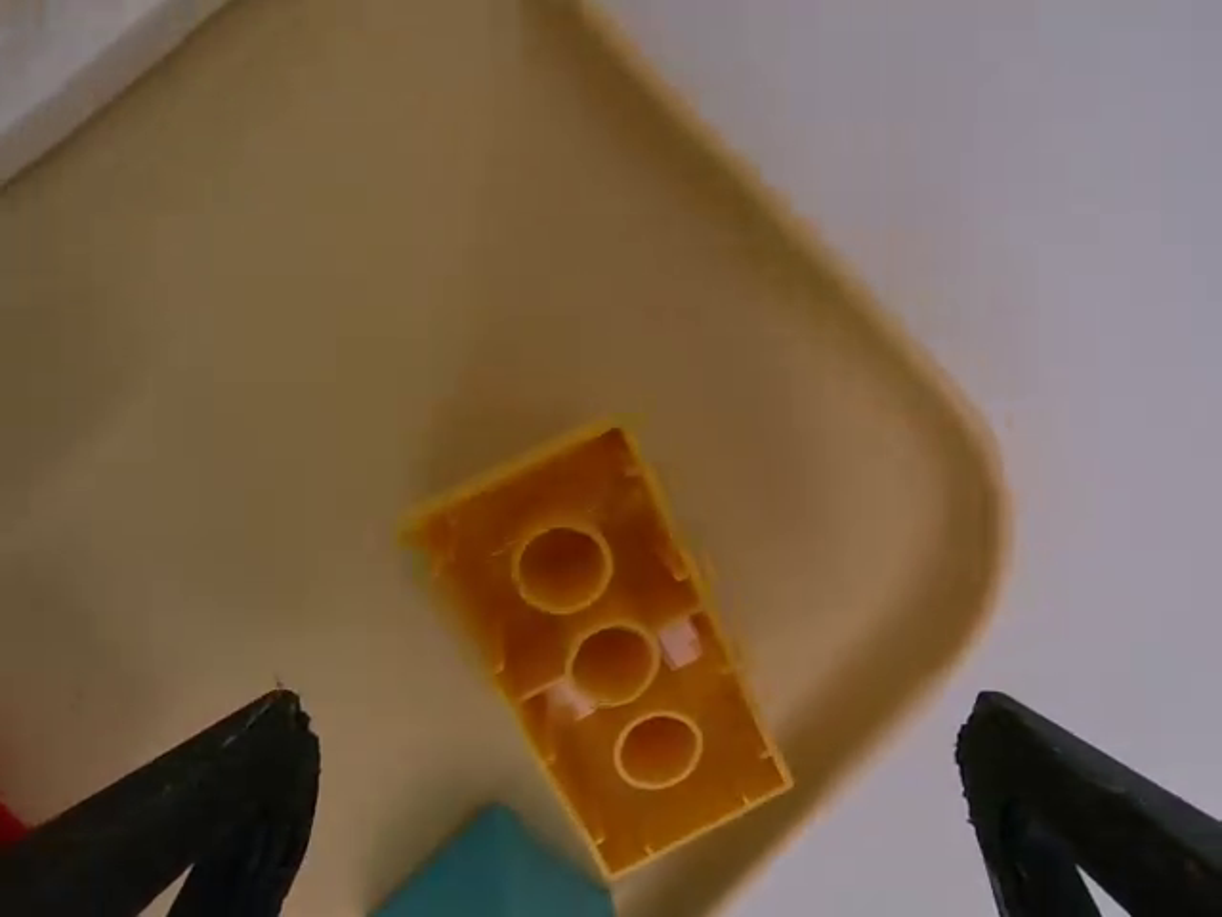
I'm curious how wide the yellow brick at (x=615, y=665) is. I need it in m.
about 0.032 m
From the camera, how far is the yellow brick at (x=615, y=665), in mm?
about 105 mm
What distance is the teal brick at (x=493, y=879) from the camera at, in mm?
about 121 mm
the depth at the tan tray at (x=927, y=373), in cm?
about 12.2 cm
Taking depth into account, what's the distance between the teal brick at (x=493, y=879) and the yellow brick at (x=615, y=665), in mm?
about 47 mm
